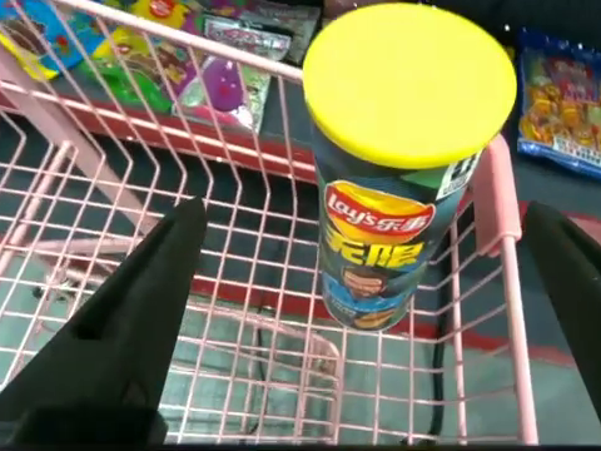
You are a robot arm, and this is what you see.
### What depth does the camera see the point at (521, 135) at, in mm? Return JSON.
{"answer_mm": 496}

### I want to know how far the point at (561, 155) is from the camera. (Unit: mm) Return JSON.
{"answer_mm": 483}

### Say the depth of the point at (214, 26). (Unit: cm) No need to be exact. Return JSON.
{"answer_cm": 52}

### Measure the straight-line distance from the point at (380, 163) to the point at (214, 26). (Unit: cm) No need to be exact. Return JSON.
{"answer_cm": 47}

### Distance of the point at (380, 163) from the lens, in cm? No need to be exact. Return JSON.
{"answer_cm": 12}

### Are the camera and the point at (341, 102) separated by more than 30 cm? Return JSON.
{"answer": false}

